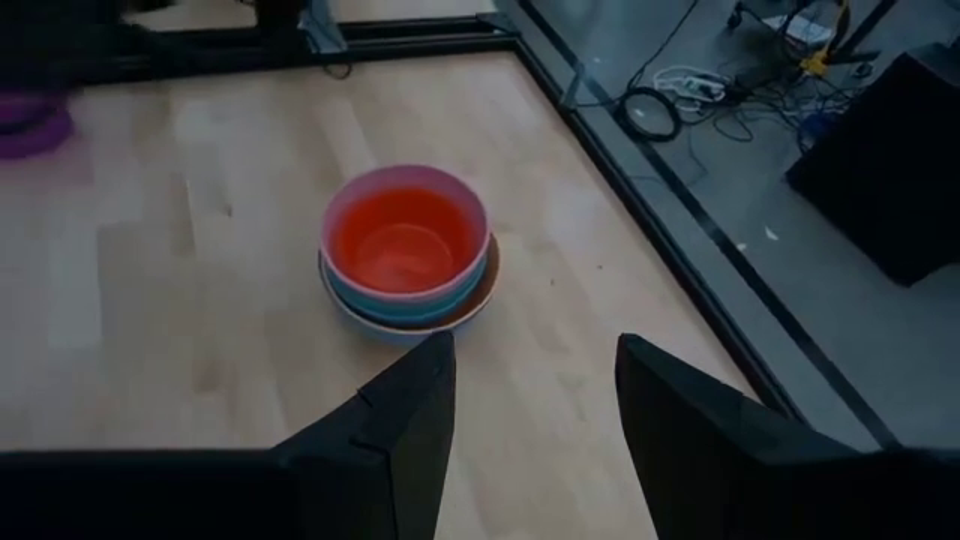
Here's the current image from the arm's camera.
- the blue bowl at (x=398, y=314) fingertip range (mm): 319
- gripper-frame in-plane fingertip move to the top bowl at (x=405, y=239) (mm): 88 to the left and 87 down
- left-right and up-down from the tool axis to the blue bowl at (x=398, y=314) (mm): 82 to the left and 124 down
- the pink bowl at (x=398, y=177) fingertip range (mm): 389
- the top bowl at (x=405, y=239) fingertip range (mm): 400
